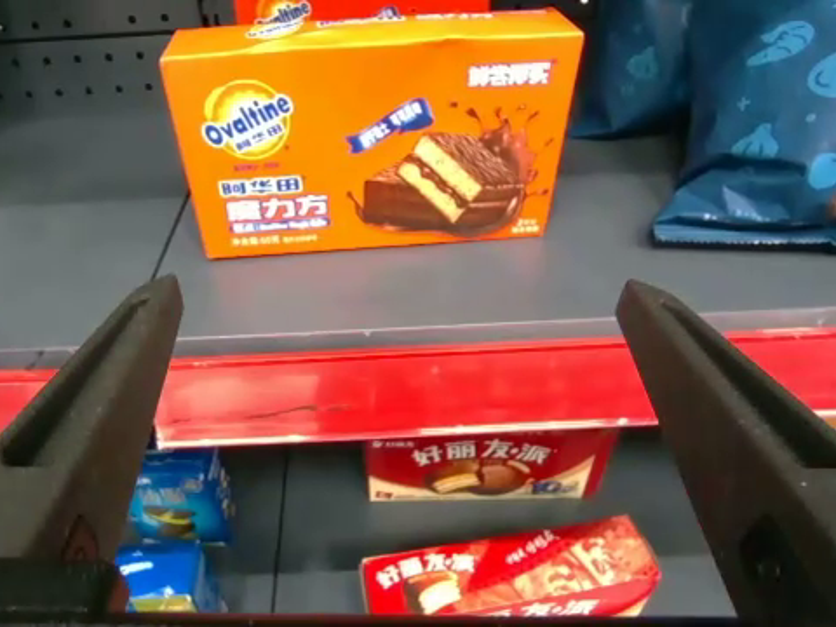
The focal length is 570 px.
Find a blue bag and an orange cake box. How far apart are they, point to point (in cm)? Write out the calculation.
Blue bag: pixel (784, 122), depth: about 26.1 cm
Orange cake box: pixel (366, 131), depth: about 25.8 cm
Gap across the image: about 19.5 cm
Depth gap = 26.1 - 25.8 = 0.3 cm
Distance = sqrt(gap across the image^2 + depth gap^2) = sqrt(19.5^2 + 0.3^2) = 19.5 cm
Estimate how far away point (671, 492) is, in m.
0.640
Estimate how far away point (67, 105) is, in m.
0.487
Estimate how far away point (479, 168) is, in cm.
27.3
